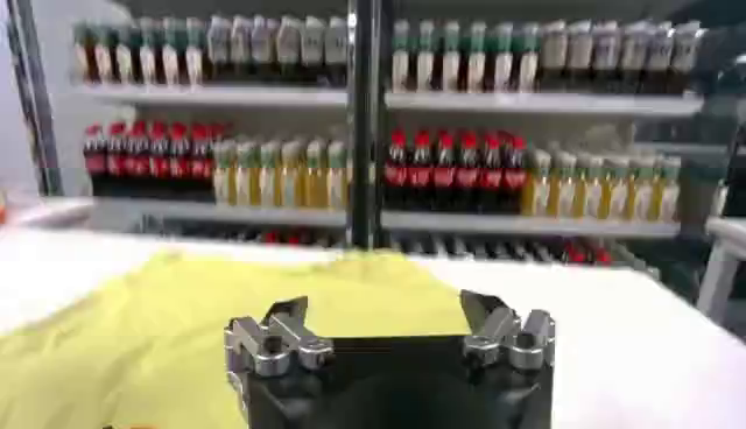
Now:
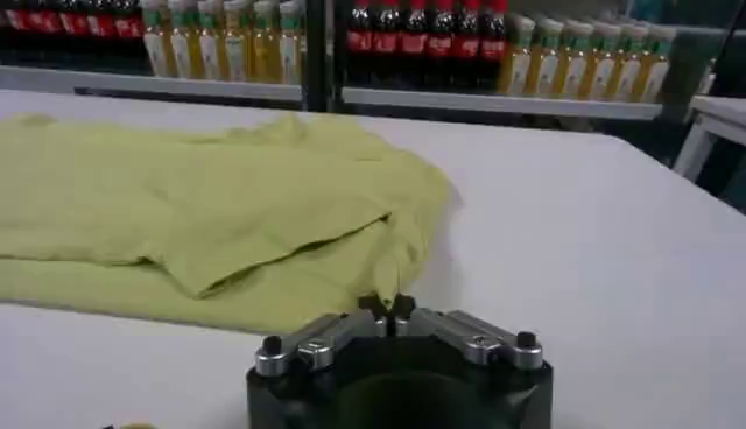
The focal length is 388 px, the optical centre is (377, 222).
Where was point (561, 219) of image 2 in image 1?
[604, 364]
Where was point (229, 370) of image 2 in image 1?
out of view
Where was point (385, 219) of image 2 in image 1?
hidden
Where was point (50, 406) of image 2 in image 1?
out of view
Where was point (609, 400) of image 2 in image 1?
out of view
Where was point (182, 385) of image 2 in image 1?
out of view
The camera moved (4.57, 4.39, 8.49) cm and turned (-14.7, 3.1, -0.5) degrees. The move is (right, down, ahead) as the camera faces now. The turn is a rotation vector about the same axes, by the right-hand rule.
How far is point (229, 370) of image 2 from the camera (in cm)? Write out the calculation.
Same point in image 1: out of view, so can't triangulate
Estimated depth ≈ 18.9 cm
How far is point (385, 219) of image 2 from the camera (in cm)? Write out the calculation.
Same point in image 1: hidden, so can't triangulate
Estimated depth ≈ 31.5 cm
